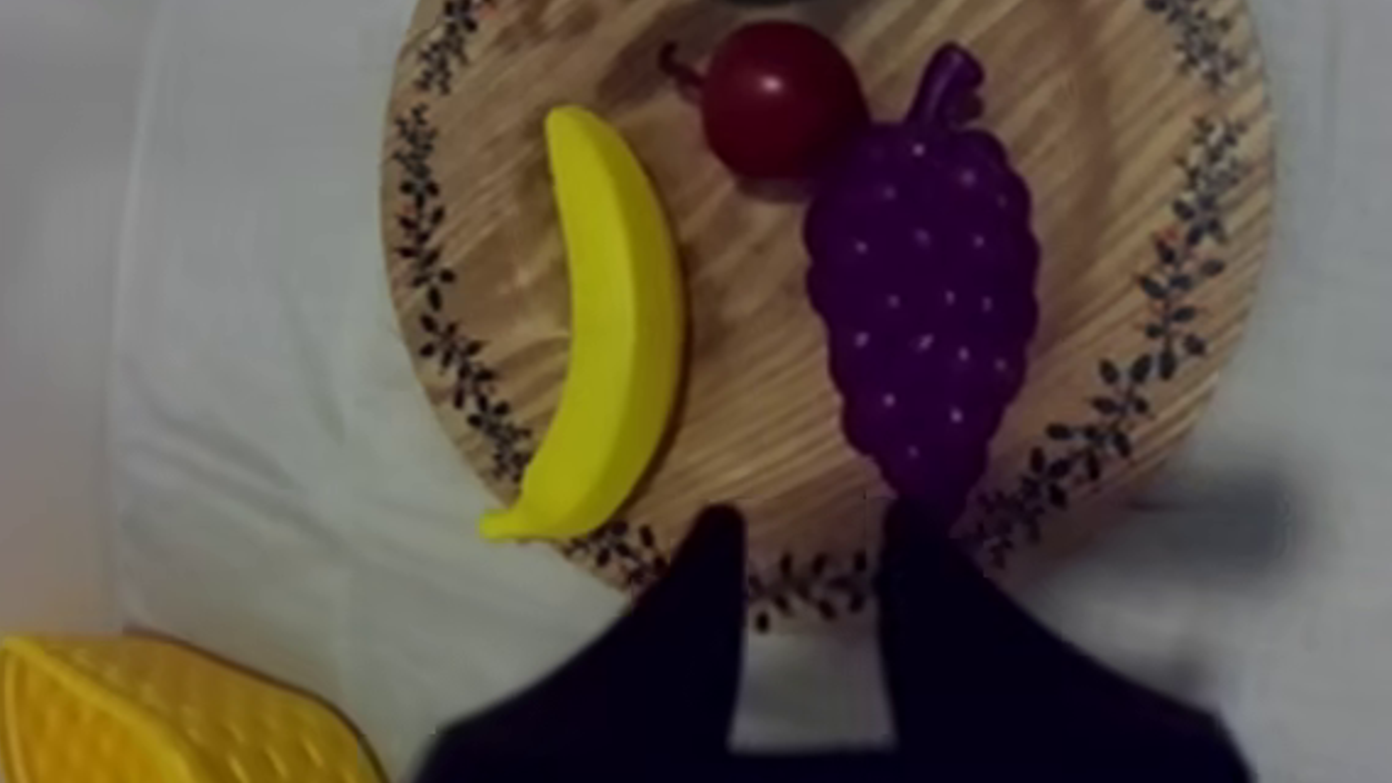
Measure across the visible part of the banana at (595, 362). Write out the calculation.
Real span ≈ 13.3 cm
Endpoints: (568, 537), (630, 148)
Span in pixels = sqrt((630 - 568)^2 + (537 - 148)^2) = 394 px
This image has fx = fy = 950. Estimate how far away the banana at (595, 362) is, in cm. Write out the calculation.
Depth = focal length * real span / span in pixels = 950 * 13.3 / 394 = 32.1 cm
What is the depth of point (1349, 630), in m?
0.261
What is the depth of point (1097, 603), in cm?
28.9
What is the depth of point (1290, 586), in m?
0.268
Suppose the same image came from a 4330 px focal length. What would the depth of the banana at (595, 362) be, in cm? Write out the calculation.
Depth = focal length * real span / span in pixels = 4330 * 13.3 / 394 = 146.2 cm
